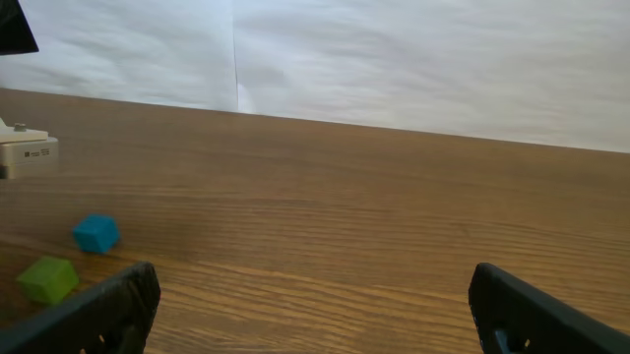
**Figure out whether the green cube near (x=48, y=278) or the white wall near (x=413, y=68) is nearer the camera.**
Should be the green cube.

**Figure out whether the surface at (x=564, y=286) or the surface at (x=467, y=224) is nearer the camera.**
Should be the surface at (x=564, y=286).

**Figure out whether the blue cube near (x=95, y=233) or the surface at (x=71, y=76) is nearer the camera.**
Should be the blue cube near (x=95, y=233).

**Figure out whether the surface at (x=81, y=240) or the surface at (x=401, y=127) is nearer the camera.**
Should be the surface at (x=81, y=240).

